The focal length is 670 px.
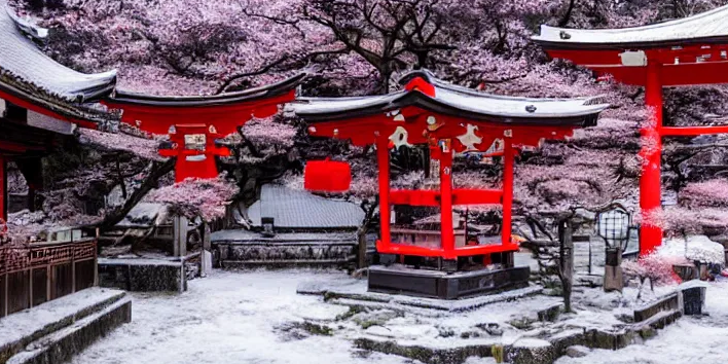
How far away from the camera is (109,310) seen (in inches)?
376

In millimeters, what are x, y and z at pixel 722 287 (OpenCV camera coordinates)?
(6824, 2006, 12276)

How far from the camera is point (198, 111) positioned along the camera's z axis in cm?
1288

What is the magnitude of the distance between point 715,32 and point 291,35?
10776mm

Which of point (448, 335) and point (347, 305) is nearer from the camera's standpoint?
point (448, 335)

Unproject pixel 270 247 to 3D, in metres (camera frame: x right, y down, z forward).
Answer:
(-2.43, 1.72, 17.68)

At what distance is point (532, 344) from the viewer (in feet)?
25.6

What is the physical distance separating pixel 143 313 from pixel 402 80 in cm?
576

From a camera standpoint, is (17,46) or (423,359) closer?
(423,359)

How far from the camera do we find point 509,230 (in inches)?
469

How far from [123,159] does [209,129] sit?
3862mm

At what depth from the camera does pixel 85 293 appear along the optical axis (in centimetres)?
1003

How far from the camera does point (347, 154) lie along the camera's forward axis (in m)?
19.5

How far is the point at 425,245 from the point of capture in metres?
11.5

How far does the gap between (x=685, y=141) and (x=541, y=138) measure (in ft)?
28.1

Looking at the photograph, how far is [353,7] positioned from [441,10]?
243 cm

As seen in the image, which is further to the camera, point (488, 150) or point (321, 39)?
point (321, 39)

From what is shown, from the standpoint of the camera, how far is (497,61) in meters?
16.9

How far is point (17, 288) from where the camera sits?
799 centimetres

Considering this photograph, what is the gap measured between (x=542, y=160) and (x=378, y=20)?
6625mm

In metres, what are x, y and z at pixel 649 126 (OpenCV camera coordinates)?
(5.77, -1.11, 13.16)

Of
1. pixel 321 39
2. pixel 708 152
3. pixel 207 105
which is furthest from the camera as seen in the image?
pixel 708 152

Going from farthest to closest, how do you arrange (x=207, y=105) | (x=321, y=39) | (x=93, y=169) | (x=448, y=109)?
(x=321, y=39) > (x=93, y=169) > (x=207, y=105) > (x=448, y=109)
